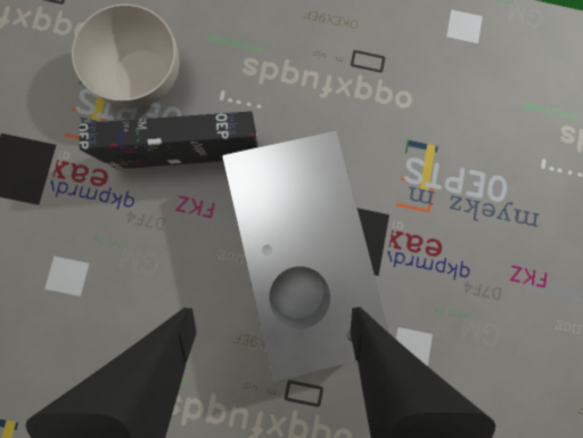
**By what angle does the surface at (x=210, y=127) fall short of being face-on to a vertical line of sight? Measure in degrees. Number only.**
0

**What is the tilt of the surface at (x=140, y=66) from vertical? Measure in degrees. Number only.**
90

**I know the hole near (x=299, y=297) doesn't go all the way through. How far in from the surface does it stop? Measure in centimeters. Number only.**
4.5

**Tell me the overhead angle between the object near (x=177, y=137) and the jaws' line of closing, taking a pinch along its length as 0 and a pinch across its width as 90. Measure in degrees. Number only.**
5

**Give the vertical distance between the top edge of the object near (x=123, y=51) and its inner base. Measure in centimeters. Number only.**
3.7

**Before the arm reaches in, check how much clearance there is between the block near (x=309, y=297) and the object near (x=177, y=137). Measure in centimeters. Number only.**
0.5

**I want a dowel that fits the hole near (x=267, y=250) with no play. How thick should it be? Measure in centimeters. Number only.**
0.8

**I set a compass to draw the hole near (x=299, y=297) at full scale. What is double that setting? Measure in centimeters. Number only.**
4.7

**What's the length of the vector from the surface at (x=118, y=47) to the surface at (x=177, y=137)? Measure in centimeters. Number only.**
13.4

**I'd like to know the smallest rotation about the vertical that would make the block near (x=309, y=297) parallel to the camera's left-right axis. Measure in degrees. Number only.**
77

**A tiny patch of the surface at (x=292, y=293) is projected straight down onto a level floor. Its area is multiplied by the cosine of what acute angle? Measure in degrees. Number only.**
0

